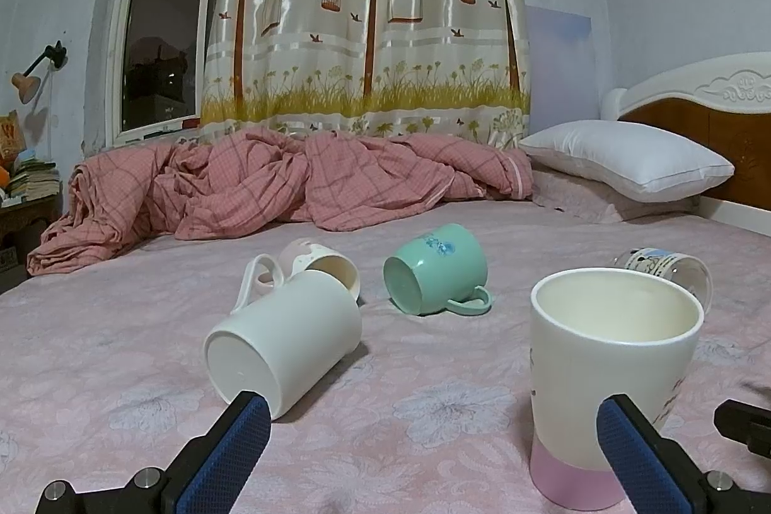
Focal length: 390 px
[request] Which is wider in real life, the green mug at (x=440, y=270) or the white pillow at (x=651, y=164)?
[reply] white pillow
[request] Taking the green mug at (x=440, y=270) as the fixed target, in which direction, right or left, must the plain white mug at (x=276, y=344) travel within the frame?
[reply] right
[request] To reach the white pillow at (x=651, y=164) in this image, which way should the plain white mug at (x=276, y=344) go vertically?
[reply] up
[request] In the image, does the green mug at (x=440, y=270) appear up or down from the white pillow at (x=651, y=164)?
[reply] down
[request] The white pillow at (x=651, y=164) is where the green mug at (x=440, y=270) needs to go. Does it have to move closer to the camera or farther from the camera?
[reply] farther
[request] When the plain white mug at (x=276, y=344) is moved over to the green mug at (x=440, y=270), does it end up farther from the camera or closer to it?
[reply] farther
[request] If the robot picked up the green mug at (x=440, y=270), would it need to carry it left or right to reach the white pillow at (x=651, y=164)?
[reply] right
